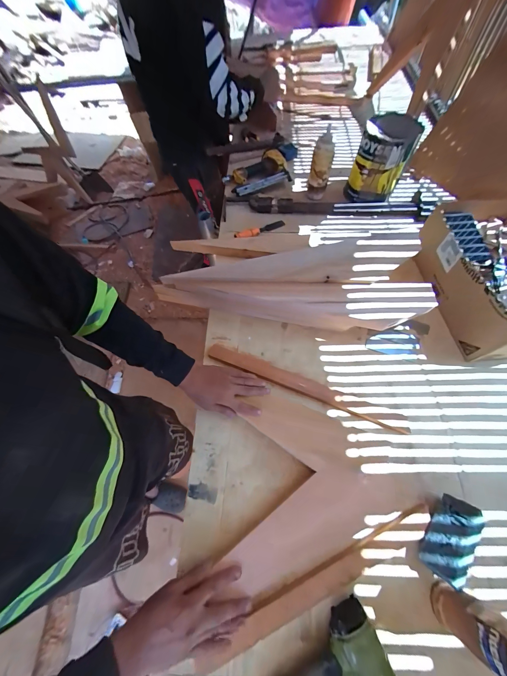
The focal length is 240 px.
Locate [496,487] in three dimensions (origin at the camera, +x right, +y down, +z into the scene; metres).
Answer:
(0.466, 0.286, 0.462)

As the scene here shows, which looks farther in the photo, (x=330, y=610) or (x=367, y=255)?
(x=367, y=255)

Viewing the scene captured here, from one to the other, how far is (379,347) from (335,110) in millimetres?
1199

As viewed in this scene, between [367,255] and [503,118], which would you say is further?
[503,118]

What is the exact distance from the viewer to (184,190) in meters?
1.121

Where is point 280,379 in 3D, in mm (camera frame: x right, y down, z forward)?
(62, 96, 560)

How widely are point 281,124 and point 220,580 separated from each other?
144.0 cm

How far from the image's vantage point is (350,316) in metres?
0.543

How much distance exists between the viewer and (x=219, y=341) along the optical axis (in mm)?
620

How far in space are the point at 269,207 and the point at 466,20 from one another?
3.326 feet

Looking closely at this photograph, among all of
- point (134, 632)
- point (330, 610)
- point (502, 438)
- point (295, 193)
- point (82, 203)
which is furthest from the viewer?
point (82, 203)

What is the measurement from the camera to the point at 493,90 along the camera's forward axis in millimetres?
733

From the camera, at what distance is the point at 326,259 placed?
0.556 meters

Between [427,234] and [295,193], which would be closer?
[427,234]

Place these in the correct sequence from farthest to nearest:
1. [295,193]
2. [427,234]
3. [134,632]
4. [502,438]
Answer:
[295,193], [427,234], [502,438], [134,632]

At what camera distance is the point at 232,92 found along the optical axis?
752 millimetres

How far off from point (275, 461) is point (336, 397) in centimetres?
18.9

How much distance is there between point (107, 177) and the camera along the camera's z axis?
2006 millimetres

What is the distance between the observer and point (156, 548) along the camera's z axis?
1.096 metres

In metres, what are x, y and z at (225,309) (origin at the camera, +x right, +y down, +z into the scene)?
(-0.073, -0.076, 0.636)

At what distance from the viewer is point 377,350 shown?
60.3 centimetres

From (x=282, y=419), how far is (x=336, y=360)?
7.88 inches

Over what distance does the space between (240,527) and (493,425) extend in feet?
1.848
